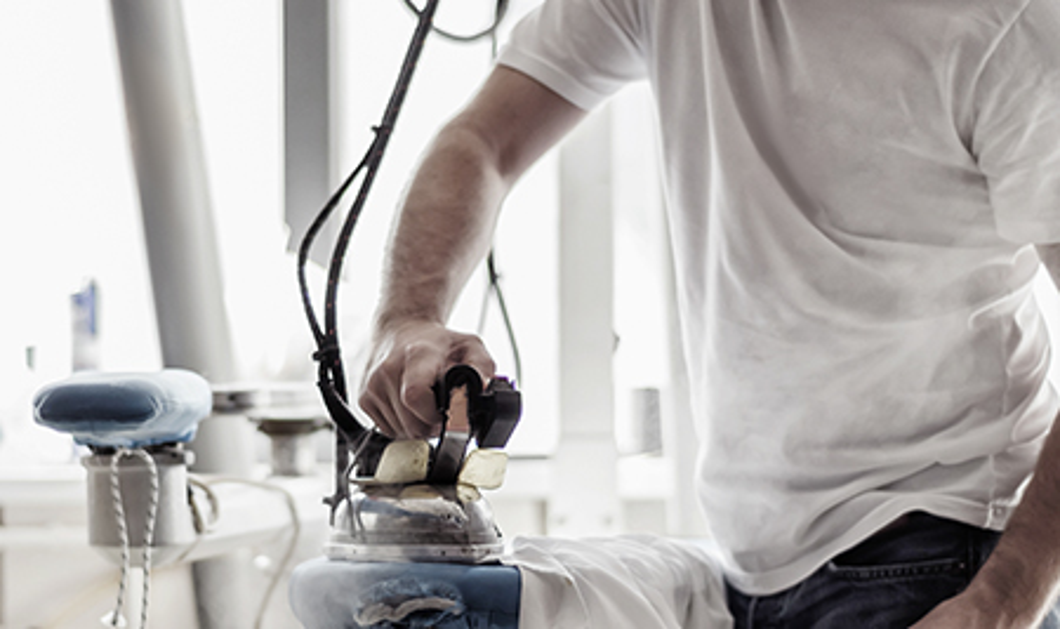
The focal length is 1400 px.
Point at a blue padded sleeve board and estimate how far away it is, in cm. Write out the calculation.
Location: (126, 406)
Endpoints: (34, 411), (210, 404)
Size in pixels = √((210 - 34)² + (411 - 404)²) = 176 px
Actual size ≈ 18.9 cm
Depth = focal length × actual size / size in pixels = 1400 × 18.9 / 176 = 150.3 cm
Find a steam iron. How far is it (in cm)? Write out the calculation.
Location: (429, 481)
Endpoints: (354, 559), (517, 392)
Size in pixels = √((517 - 354)² + (559 - 392)²) = 233 px
Actual size ≈ 20.5 cm
Depth = focal length × actual size / size in pixels = 1400 × 20.5 / 233 = 123.2 cm
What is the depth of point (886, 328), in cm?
144.4
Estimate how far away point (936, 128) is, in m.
1.428
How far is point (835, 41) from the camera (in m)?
1.471
